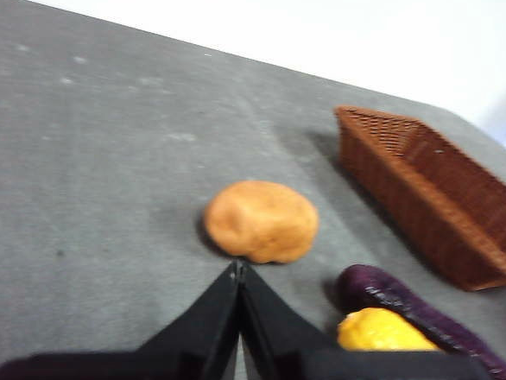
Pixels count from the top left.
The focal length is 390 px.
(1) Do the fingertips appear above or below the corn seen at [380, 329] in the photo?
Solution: above
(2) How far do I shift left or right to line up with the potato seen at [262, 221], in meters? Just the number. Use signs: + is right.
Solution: 0.016
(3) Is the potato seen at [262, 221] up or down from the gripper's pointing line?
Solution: down
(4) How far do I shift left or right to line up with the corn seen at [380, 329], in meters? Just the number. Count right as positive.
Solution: 0.089
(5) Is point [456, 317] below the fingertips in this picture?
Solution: yes
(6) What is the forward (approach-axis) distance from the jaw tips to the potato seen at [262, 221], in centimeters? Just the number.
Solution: 13.3
